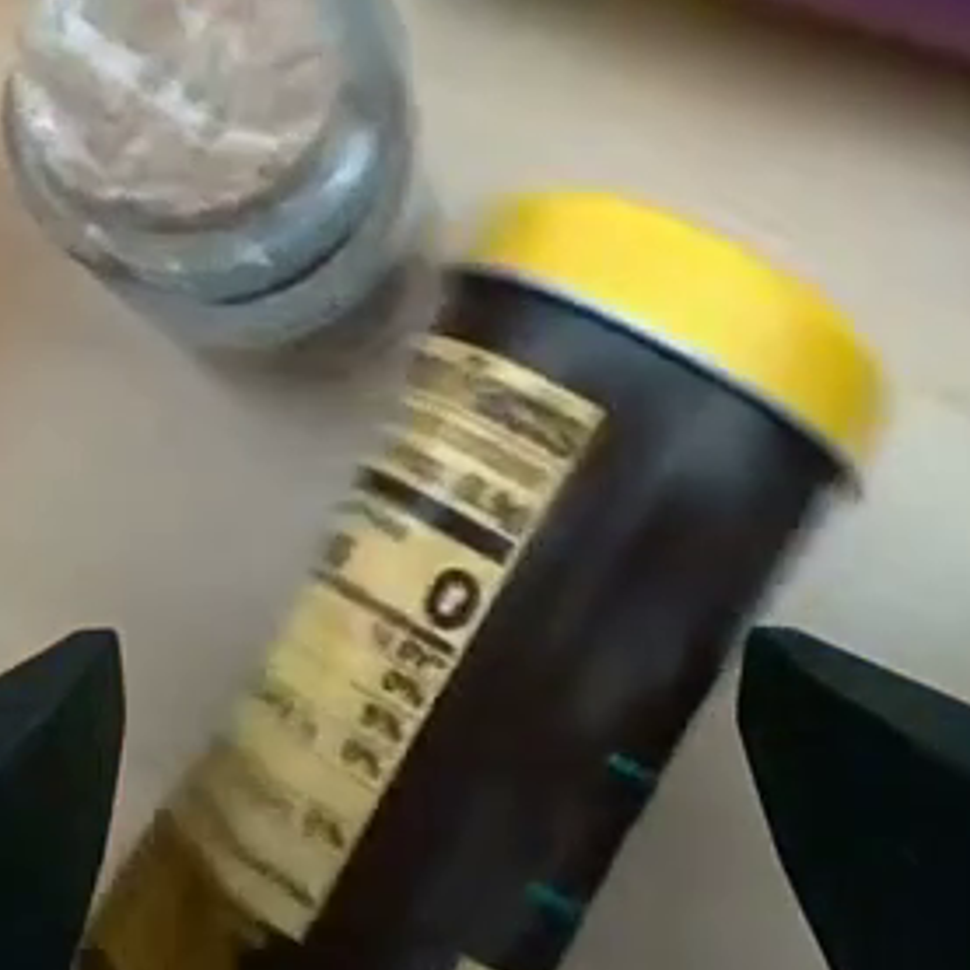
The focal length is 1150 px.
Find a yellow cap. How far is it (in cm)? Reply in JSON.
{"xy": [695, 295], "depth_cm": 11.6}
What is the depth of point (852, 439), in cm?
11.9
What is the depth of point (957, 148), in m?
0.16
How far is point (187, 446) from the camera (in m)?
0.17
